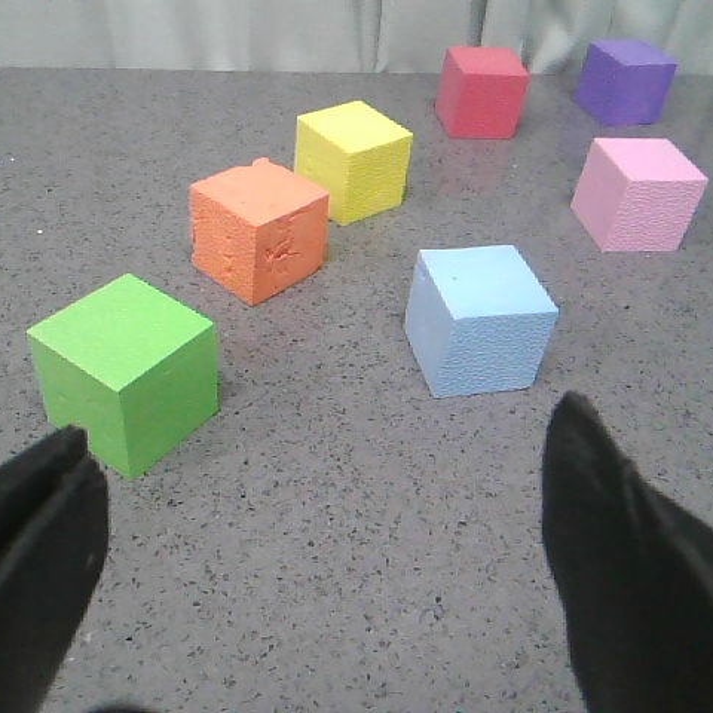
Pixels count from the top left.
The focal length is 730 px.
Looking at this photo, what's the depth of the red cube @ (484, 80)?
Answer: 623 millimetres
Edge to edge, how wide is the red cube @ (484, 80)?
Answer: 79 millimetres
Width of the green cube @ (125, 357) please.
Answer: 91 millimetres
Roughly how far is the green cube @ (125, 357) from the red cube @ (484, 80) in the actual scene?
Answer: 430 millimetres
